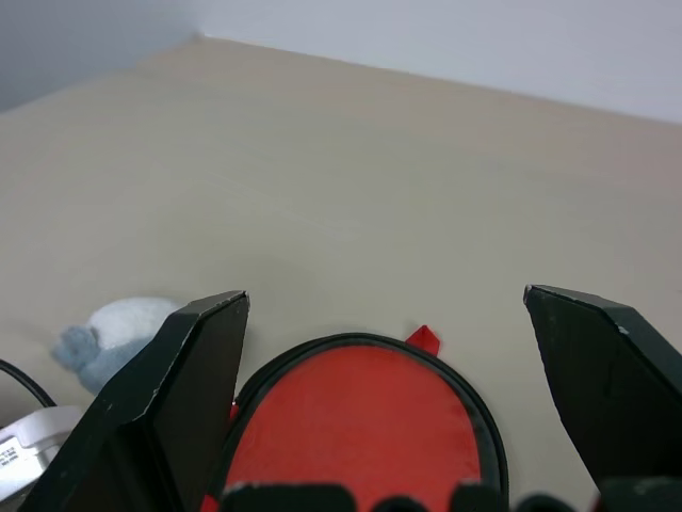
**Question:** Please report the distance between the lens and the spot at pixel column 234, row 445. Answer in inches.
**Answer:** 9.1

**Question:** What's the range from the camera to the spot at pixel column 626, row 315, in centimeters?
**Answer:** 7.4

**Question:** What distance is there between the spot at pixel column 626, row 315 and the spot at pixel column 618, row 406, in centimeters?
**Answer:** 1.6

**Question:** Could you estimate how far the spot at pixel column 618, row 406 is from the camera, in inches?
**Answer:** 2.7

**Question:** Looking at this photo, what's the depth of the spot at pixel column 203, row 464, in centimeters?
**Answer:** 7.2

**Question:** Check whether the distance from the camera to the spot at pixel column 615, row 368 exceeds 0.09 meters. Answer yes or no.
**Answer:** No.

